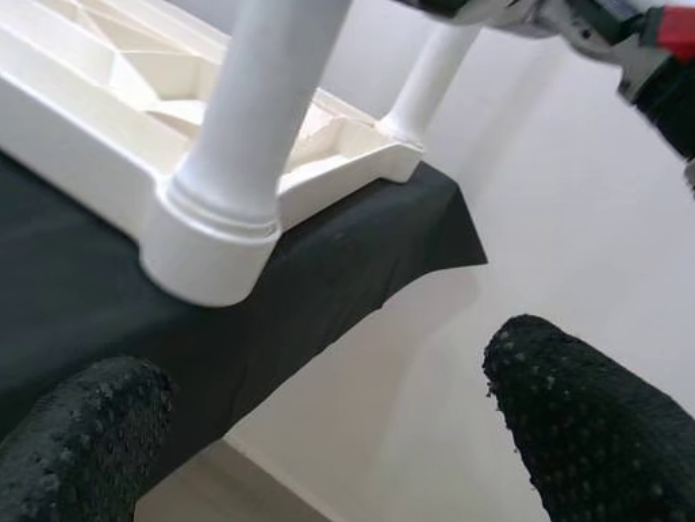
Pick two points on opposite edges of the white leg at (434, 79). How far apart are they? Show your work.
Actual span ≈ 3.7 cm
Endpoints: (413, 69), (448, 87)
Span in the image = √((448 − 413)² + (87 − 69)²) = 39 px
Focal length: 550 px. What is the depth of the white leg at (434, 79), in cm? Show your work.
Distance = focal length × actual span / span in the image = 550 × 3.7 / 39 = 52.2 cm
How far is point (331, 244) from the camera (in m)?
0.382
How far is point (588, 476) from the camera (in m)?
0.072
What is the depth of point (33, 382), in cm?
19.1
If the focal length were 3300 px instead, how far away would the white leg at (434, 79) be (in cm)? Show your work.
Distance = focal length × actual span / span in the image = 3300 × 3.7 / 39 = 313.1 cm
